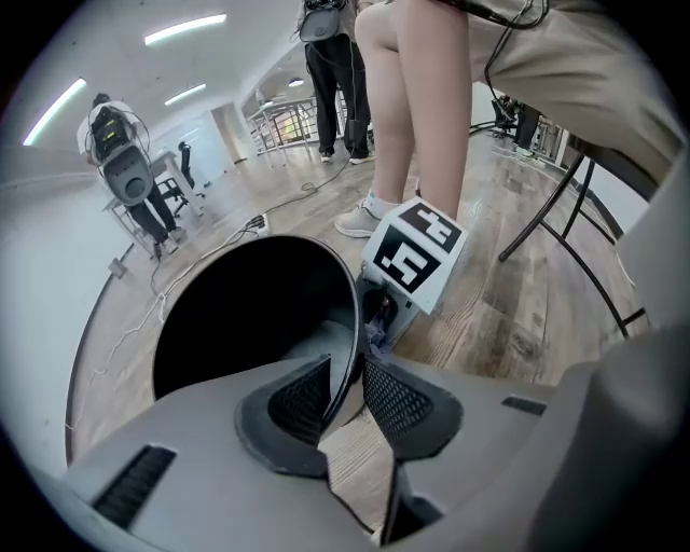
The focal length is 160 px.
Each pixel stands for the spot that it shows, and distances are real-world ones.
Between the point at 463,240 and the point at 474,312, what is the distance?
0.982 ft

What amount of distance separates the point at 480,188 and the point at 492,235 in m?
0.438

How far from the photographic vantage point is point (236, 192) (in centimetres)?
149.4

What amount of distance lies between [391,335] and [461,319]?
0.689ft

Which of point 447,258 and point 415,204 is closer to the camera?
point 447,258

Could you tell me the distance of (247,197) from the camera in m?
1.203

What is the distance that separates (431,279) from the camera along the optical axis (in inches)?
5.13

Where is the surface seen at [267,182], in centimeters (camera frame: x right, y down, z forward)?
(-75.0, -89.7, 135.3)

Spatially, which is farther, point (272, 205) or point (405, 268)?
point (272, 205)

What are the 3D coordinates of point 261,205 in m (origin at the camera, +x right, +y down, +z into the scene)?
(-0.573, -0.479, 0.982)

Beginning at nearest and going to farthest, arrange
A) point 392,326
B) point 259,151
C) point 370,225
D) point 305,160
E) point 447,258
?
1. point 447,258
2. point 392,326
3. point 370,225
4. point 305,160
5. point 259,151

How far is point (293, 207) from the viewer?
0.833m

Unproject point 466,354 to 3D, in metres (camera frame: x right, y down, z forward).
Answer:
(0.248, 0.162, 0.271)

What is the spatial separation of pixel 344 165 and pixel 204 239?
1.190 meters

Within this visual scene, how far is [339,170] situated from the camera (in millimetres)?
1104

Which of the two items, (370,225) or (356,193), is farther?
(356,193)

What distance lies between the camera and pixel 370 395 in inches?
3.83

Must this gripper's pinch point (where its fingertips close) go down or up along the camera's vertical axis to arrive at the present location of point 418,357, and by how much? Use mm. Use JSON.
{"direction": "down", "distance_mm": 111}

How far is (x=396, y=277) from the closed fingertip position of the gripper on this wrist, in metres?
0.081

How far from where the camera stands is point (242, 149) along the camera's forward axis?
3774 millimetres

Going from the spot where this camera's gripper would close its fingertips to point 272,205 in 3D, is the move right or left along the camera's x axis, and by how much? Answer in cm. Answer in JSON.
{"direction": "left", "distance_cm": 47.3}

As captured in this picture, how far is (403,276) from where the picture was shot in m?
0.150

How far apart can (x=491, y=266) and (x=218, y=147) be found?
20.518 feet

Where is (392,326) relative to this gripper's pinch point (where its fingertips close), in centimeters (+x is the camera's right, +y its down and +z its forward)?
(6.1, 2.0, 11.7)

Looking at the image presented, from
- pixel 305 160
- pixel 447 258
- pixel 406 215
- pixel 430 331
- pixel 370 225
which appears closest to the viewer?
pixel 447 258

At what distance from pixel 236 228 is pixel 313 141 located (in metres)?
2.898

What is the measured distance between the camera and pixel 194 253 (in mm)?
794
